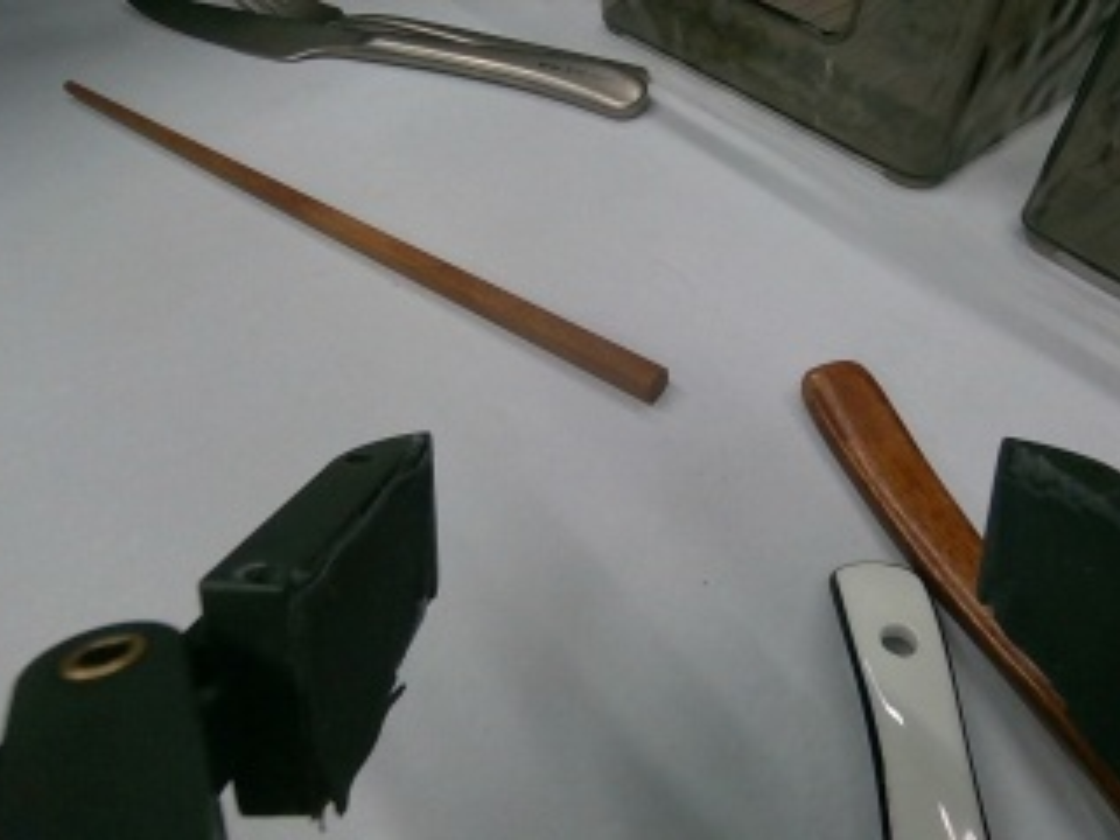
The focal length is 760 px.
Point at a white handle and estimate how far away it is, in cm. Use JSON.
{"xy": [911, 698], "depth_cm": 11.8}
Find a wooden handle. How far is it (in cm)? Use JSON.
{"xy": [901, 474], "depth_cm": 15.2}
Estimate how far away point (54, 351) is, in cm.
19.0
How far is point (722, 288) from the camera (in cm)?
19.5
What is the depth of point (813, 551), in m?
0.147
